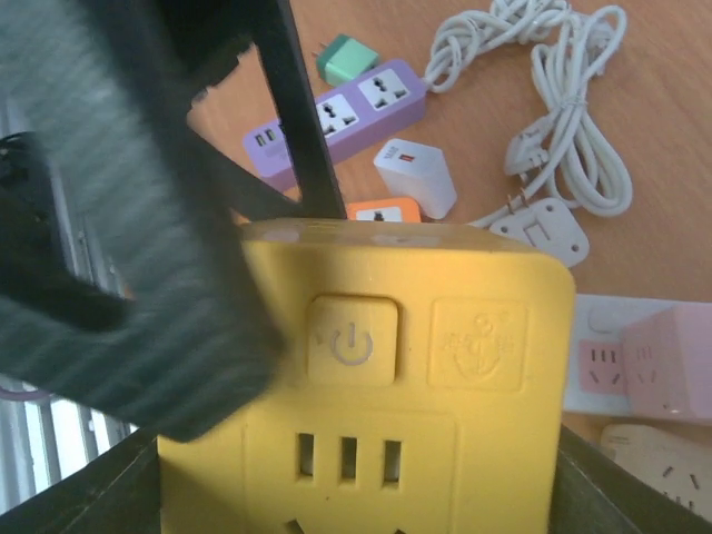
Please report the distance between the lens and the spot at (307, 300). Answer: Approximately 6.0 cm.
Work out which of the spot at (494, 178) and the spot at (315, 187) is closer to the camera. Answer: The spot at (315, 187) is closer.
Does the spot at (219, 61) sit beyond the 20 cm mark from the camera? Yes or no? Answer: no
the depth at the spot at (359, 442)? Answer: Estimated at 6.2 cm.
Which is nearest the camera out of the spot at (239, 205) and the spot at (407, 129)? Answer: The spot at (239, 205) sits closer.
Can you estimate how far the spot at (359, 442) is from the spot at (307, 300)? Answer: The distance is about 2.2 cm.
